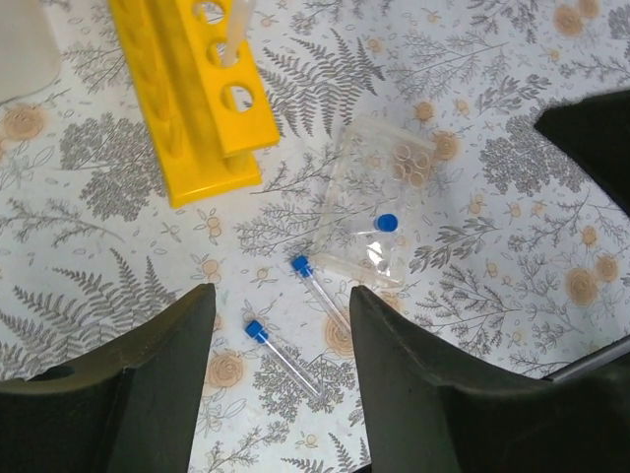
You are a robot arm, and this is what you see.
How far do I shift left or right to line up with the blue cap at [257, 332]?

left: 2.3 centimetres

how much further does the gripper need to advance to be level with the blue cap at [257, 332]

roughly 7.8 centimetres

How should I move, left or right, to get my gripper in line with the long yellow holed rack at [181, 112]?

left

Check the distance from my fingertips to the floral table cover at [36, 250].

roughly 25.1 centimetres

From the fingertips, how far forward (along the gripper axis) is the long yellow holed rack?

roughly 21.9 centimetres

